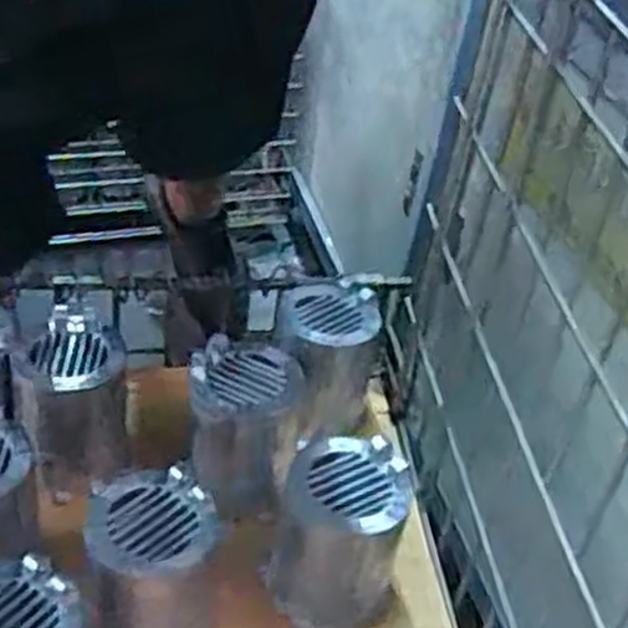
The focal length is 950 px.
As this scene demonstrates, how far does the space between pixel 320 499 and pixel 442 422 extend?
15.6 centimetres

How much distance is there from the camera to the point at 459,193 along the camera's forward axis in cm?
73.7

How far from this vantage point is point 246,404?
722 mm

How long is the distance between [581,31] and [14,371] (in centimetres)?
46.7

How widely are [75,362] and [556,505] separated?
370mm

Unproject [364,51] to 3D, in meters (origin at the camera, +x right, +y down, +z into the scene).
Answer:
(0.070, -0.363, 1.312)

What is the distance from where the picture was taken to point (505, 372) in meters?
0.636

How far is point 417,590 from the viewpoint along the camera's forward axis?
721mm

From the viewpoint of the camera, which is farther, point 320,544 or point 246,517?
point 246,517

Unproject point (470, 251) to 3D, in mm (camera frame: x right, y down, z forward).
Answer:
(114, -46, 700)

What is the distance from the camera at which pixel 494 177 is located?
66.1 cm

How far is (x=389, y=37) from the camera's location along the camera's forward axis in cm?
121.0

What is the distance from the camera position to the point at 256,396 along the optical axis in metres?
0.726

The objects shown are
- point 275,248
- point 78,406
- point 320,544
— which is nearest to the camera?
point 320,544

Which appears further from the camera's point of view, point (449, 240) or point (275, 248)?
point (275, 248)

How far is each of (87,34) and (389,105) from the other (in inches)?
24.54

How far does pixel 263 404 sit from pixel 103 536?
167mm

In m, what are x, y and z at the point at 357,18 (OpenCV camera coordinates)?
(0.061, -0.416, 1.333)

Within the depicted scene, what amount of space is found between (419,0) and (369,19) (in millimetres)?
190

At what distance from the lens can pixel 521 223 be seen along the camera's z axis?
615mm

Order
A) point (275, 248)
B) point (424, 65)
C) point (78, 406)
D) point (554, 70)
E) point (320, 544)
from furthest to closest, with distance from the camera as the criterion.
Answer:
1. point (275, 248)
2. point (424, 65)
3. point (78, 406)
4. point (320, 544)
5. point (554, 70)

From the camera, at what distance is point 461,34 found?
984mm

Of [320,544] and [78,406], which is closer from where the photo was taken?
[320,544]
